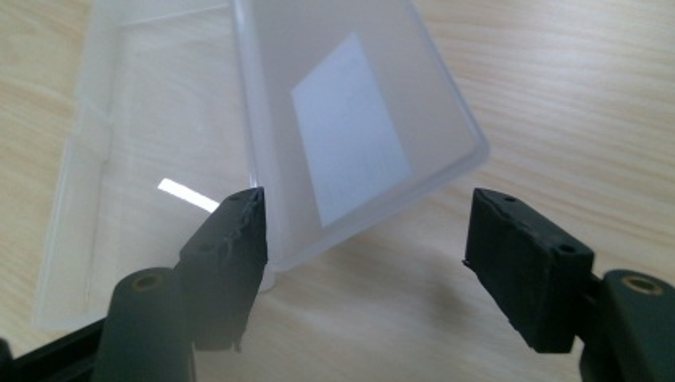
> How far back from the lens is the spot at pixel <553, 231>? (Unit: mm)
72 mm.
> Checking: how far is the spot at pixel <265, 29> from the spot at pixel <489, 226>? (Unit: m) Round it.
0.16 m.
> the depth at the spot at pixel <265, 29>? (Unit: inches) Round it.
7 in.
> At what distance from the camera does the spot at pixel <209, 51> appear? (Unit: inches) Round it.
7 in.
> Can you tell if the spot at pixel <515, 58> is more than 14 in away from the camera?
No.
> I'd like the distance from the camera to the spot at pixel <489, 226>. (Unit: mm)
85 mm.
